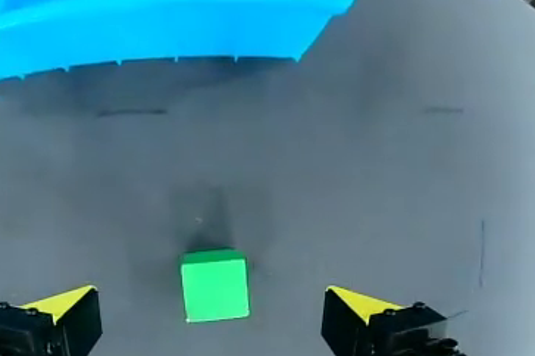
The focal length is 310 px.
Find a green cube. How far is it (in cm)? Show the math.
Location: (215, 281)
Edge pixels: (182, 288), (245, 282)
Apparent span = √((245 − 182)² + (288 − 282)²) = 63 px
Physical span ≈ 2.8 cm
Distance = focal length × physical span / apparent span = 310 × 2.8 / 63 = 13.8 cm
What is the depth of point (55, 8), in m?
0.10
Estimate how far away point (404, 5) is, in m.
0.18
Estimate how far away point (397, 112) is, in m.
0.17
